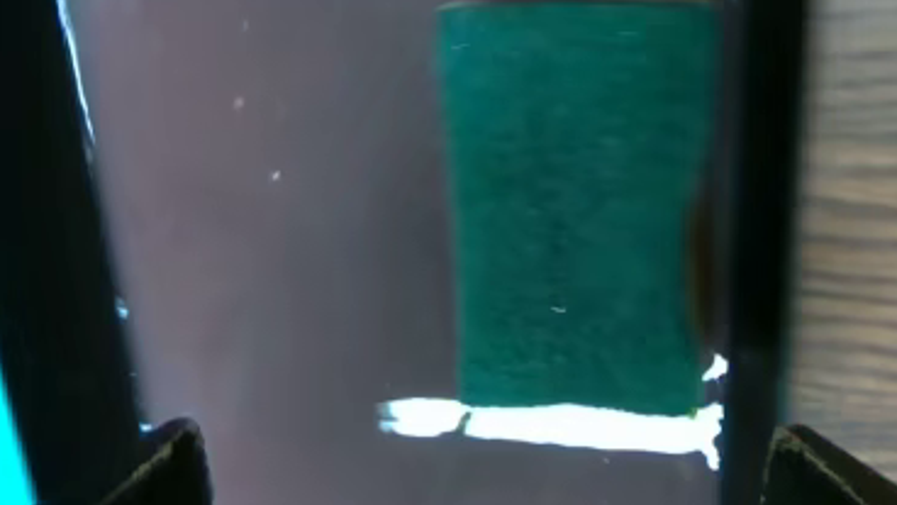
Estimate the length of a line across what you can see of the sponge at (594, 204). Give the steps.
Real size: about 5.0 cm
Opposite edges: (452, 204), (693, 204)
Size in the image = 693 - 452 = 241 px
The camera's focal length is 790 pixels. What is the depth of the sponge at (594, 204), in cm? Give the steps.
Depth = focal length * real size / size in the image = 790 * 5.0 / 241 = 16.4 cm
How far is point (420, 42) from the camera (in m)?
0.19
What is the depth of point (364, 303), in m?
0.21
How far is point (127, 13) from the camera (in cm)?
20.3
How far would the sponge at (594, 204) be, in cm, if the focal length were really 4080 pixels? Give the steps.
Depth = focal length * real size / size in the image = 4080 * 5.0 / 241 = 84.6 cm
